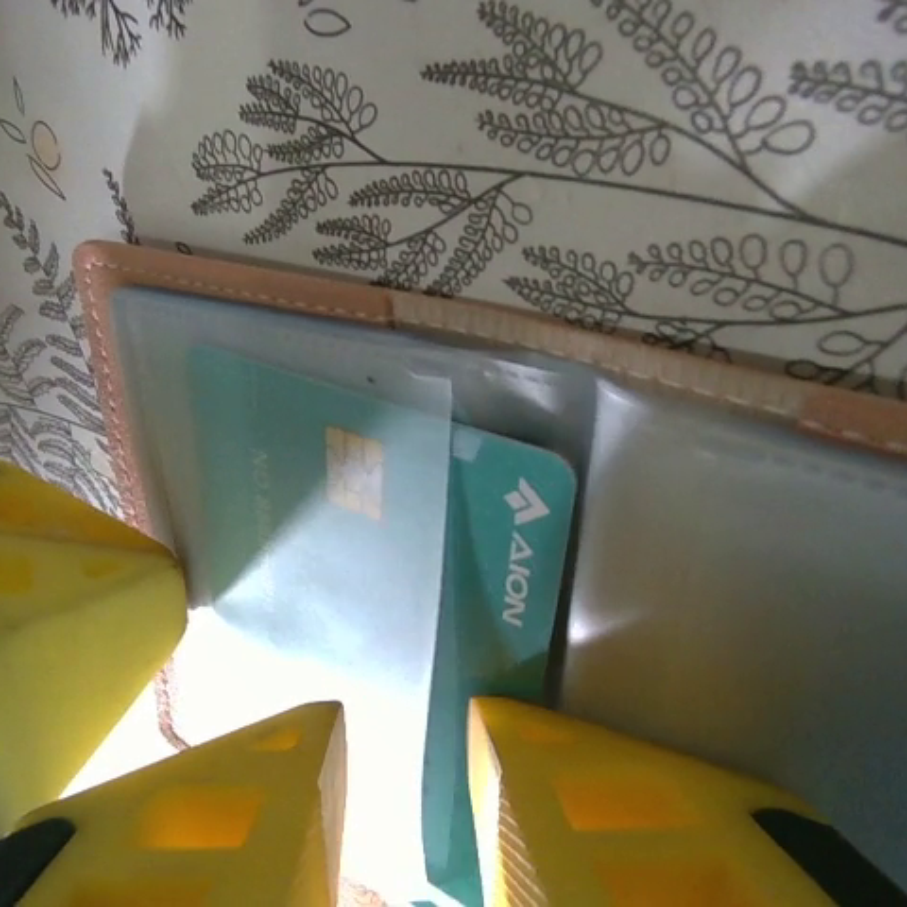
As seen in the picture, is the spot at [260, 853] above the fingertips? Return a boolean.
False
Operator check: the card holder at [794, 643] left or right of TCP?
Right
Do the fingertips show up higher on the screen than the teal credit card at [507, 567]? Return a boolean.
False
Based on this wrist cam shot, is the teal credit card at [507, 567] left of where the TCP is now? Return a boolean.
False
